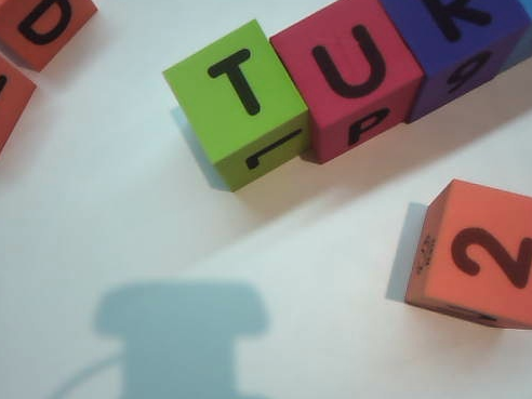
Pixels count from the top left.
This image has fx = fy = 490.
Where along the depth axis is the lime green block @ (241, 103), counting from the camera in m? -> 0.218
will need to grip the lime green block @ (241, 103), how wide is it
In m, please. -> 0.048
